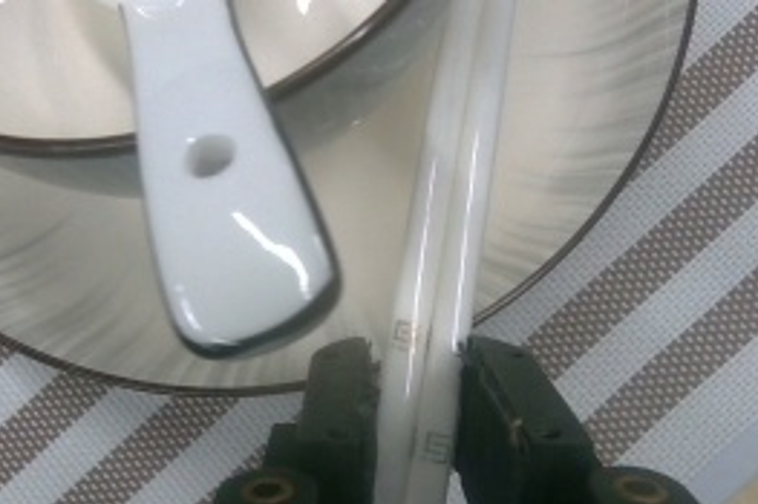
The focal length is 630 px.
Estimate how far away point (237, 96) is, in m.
0.070
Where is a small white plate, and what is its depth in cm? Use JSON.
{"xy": [12, 228], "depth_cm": 13.8}
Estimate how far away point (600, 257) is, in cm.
14.7
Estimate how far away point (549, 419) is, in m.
0.076
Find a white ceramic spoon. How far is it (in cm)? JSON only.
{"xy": [249, 275], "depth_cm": 6.1}
